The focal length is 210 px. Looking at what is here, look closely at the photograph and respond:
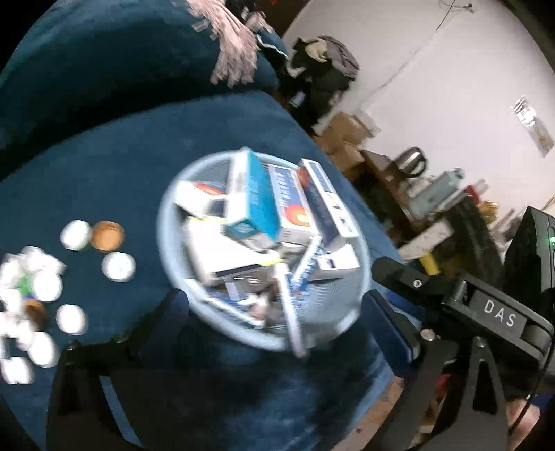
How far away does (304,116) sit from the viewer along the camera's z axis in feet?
5.04

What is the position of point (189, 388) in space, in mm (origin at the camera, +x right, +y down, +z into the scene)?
(-88, 161, 159)

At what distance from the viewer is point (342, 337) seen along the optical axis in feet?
0.88

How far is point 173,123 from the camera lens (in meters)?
0.37

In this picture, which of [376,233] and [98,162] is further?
[376,233]

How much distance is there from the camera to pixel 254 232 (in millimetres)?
204

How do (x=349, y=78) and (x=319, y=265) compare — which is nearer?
(x=319, y=265)

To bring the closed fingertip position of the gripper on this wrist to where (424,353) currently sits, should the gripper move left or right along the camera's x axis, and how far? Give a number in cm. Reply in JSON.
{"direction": "right", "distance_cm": 5.5}

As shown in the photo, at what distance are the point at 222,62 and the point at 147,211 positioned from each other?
0.42 metres

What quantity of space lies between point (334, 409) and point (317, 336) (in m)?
0.14

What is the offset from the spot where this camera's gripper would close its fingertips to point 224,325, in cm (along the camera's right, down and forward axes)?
(-4.2, 4.2, 2.6)

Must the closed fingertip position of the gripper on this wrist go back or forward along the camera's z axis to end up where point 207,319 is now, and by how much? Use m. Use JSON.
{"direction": "forward", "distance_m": 0.025}

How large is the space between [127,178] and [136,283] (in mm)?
168

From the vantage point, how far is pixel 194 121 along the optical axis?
404 millimetres

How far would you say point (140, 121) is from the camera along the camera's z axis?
1.091 feet

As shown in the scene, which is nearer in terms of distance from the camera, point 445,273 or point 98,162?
point 98,162

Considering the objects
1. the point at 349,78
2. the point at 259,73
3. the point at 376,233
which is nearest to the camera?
the point at 376,233

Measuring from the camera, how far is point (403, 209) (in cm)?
95.0

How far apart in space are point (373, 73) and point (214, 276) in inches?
72.24

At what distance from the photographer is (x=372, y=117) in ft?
4.55

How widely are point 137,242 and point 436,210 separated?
3.867 ft

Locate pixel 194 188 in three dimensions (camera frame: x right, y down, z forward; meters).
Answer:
(-0.079, -0.040, 0.194)

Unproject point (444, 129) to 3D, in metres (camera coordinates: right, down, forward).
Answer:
(1.160, -0.697, 1.012)

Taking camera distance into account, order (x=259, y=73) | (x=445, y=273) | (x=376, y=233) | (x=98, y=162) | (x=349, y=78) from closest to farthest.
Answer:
(x=98, y=162)
(x=376, y=233)
(x=259, y=73)
(x=445, y=273)
(x=349, y=78)

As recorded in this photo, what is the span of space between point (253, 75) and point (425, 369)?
71.4cm

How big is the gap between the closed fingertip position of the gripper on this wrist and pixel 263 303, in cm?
7.9

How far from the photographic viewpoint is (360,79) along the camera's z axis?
130.8cm
